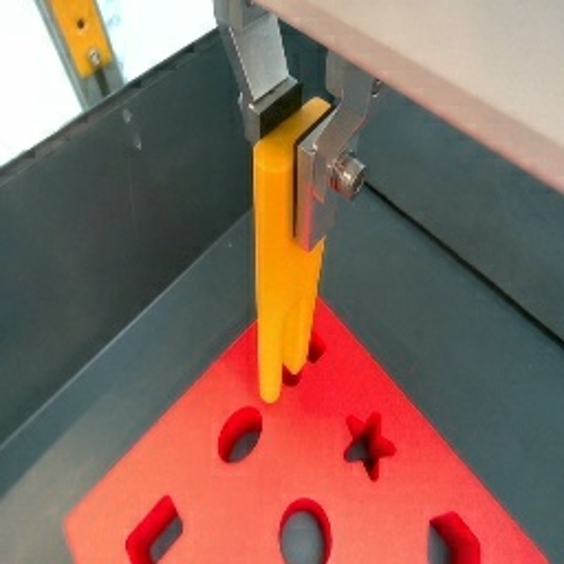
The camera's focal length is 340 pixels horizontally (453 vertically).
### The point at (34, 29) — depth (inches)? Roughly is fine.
Approx. 11 inches.

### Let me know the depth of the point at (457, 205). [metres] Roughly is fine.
Approx. 0.37 metres.

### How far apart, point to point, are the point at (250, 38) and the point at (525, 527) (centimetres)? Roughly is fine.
Approx. 33 centimetres.

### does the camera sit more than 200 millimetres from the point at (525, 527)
Yes.

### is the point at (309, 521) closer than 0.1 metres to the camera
No.

